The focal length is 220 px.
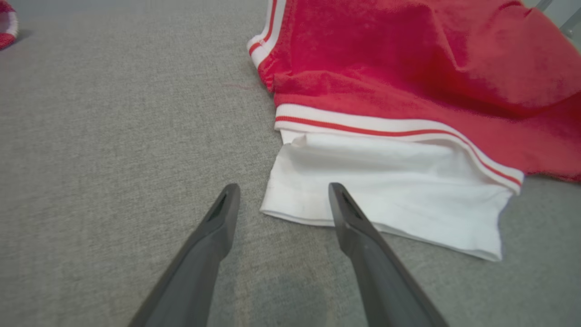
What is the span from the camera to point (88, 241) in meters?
0.10

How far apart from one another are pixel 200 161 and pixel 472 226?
0.526 feet

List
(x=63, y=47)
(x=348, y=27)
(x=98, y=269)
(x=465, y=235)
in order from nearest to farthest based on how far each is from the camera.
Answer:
1. (x=98, y=269)
2. (x=465, y=235)
3. (x=348, y=27)
4. (x=63, y=47)

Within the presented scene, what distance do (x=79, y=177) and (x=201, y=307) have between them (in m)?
0.10

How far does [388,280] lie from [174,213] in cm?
10.0

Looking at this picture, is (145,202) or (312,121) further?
(312,121)

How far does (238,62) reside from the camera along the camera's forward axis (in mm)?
176

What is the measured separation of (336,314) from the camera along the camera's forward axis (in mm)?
104

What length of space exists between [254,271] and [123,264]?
0.196 feet

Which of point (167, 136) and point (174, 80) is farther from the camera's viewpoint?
point (174, 80)

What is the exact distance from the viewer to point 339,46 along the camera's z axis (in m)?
0.15

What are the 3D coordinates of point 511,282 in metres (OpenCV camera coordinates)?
(0.124, 0.062, 0.119)

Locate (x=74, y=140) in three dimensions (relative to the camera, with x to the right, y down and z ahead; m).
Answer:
(-0.127, -0.020, 0.125)

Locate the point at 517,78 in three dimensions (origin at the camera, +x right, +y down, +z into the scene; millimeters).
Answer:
(157, -66, 147)

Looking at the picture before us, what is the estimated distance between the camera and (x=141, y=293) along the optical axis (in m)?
0.10

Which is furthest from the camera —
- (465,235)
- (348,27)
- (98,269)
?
(348,27)

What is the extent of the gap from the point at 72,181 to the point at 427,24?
227mm

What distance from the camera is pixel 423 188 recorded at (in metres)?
0.13

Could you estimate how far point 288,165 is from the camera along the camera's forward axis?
12.7 cm

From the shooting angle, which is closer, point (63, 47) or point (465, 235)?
point (465, 235)

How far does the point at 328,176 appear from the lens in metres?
0.13

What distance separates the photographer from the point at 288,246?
11.3 centimetres

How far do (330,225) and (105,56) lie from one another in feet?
0.69
